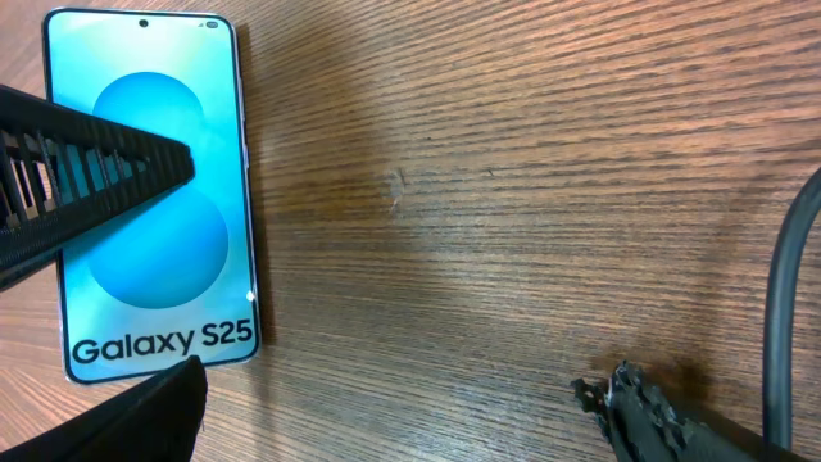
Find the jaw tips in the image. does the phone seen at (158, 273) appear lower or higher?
Higher.
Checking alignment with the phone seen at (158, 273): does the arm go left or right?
Left.
